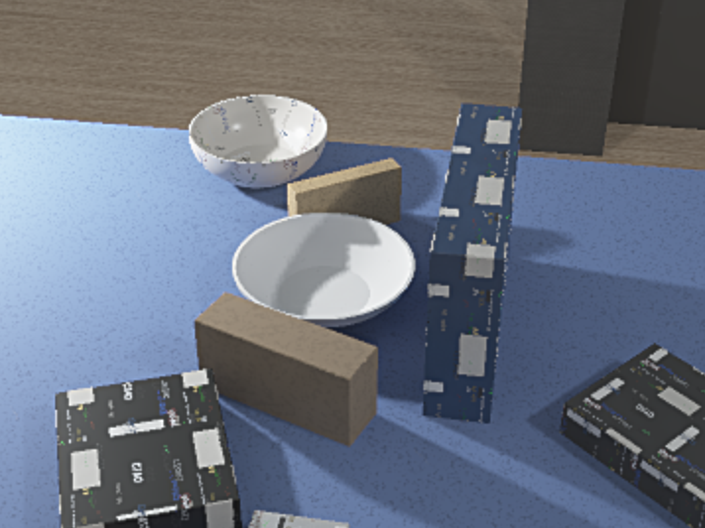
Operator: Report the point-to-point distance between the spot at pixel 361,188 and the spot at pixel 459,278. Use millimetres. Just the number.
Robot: 254
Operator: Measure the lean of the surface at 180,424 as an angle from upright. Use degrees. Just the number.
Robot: 90
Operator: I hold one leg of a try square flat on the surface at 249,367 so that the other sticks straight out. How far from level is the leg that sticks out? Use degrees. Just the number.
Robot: 0
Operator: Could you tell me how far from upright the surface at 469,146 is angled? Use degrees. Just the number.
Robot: 90
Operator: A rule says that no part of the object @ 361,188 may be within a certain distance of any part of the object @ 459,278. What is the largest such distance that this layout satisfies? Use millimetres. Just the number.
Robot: 63
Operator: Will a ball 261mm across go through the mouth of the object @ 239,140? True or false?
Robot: False.
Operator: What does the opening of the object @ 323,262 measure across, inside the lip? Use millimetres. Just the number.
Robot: 138
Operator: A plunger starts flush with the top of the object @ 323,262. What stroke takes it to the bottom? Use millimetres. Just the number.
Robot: 30
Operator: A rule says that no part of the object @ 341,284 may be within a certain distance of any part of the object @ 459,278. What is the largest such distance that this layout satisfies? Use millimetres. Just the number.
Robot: 23
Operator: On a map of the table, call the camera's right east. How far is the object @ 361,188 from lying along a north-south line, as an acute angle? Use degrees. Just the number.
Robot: 64
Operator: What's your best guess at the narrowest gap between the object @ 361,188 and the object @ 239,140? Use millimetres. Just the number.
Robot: 52
